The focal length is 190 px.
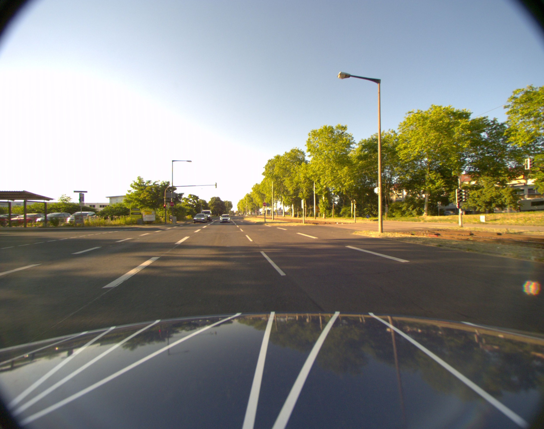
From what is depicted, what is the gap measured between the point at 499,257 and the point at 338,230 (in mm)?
10794

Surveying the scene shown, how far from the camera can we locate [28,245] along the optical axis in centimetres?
1030

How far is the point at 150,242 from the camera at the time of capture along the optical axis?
11.2 m

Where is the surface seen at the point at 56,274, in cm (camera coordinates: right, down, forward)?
(-616, 166, 544)

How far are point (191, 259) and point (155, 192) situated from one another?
2959 centimetres

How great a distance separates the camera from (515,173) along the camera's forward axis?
31.3m

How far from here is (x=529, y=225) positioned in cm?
1998

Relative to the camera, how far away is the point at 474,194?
3164 centimetres

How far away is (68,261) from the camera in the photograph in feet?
23.0

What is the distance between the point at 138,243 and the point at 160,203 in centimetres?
2030

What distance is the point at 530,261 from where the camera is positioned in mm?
5586

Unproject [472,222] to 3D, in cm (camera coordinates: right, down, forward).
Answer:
(2593, 78, 2479)

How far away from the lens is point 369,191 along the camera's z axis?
61179mm

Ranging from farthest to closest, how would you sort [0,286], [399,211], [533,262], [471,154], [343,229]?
1. [399,211]
2. [471,154]
3. [343,229]
4. [533,262]
5. [0,286]

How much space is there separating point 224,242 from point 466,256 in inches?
415

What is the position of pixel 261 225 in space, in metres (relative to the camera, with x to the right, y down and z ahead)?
(-1.55, 1.21, 25.02)

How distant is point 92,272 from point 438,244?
13.0 metres

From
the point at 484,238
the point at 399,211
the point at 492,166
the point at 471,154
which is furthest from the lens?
the point at 399,211

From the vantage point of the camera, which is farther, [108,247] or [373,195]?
[373,195]

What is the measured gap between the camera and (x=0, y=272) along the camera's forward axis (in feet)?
19.0

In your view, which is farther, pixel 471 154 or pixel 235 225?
pixel 471 154

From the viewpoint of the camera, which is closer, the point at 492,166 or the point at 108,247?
the point at 108,247

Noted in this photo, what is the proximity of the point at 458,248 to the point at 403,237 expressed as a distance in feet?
11.0
